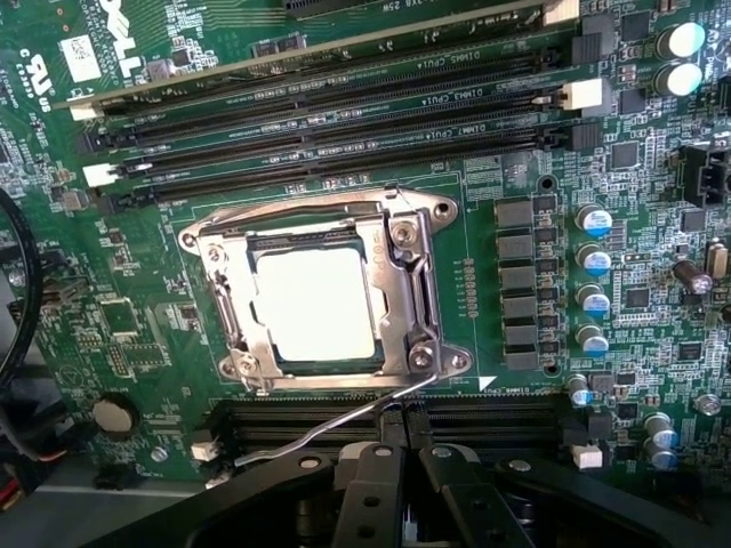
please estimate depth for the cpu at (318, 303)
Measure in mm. Looks like 161 mm.
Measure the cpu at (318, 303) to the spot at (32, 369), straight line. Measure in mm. Somewhere around 187 mm.
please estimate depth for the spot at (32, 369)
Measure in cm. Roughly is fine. Maybe 24 cm.
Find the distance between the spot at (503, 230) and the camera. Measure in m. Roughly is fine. About 0.14 m from the camera.
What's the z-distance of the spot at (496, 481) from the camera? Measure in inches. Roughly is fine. Close to 4 in.
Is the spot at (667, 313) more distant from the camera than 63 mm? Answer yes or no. yes
